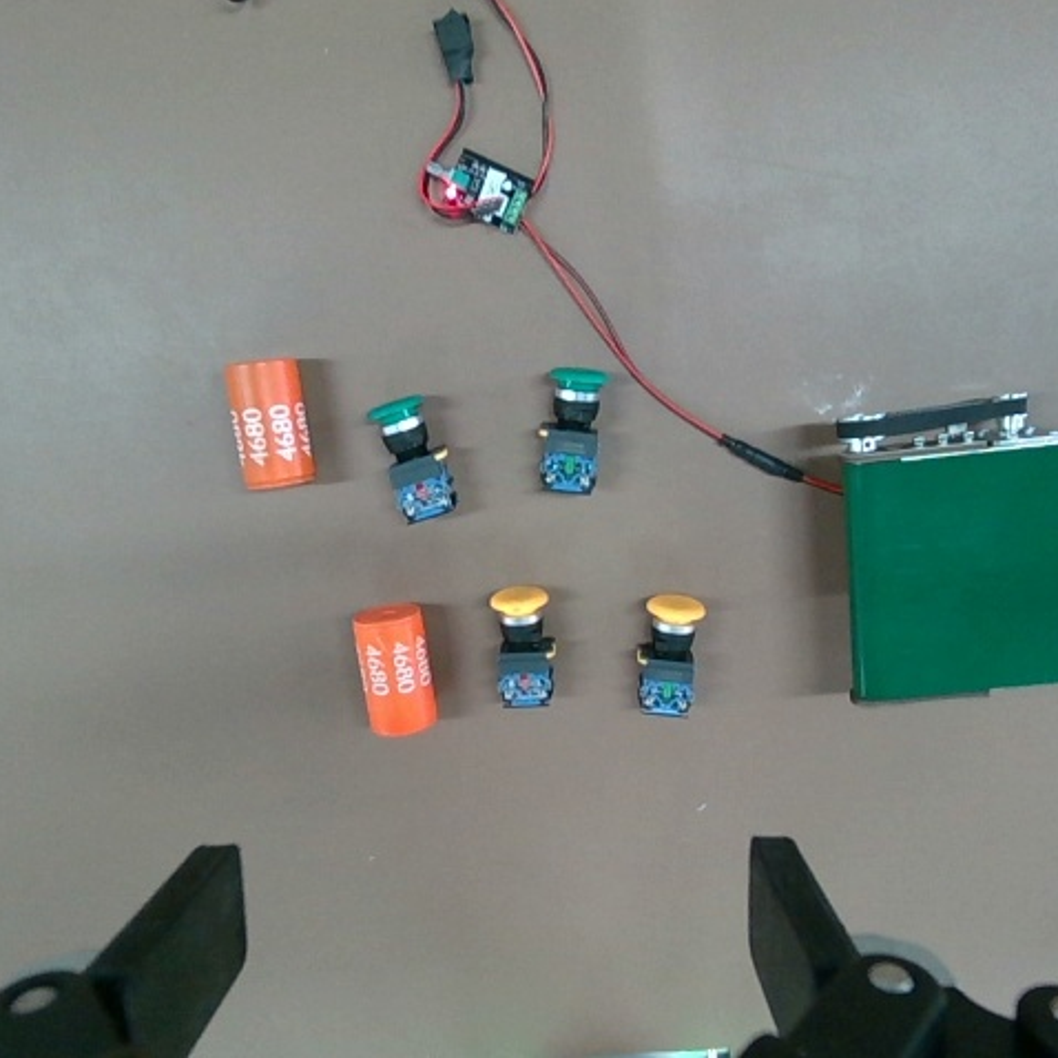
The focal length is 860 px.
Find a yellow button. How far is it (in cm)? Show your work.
Pixel: (673, 609)
Edges: (647, 609), (704, 609)
Size in the image = 704 − 647 = 57 px
Physical size ≈ 3.8 cm
Depth = focal length × physical size ÷ size in the image = 860 × 3.8 ÷ 57 = 57.3 cm
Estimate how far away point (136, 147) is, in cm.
54.1
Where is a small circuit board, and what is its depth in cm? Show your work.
Pixel: (496, 193)
Edges: (449, 173), (523, 208)
Size in the image = √((523 − 449)² + (208 − 173)²) = 82 px
Physical size ≈ 5.0 cm
Depth = focal length × physical size ÷ size in the image = 860 × 5.0 ÷ 82 = 52.4 cm
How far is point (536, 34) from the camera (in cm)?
52.0
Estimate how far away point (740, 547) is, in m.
0.583
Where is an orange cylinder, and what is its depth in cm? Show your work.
Pixel: (266, 388)
Edges: (259, 361), (281, 485)
Size in the image = √((281 − 259)² + (485 − 361)²) = 126 px
Physical size ≈ 7.8 cm
Depth = focal length × physical size ÷ size in the image = 860 × 7.8 ÷ 126 = 53.2 cm
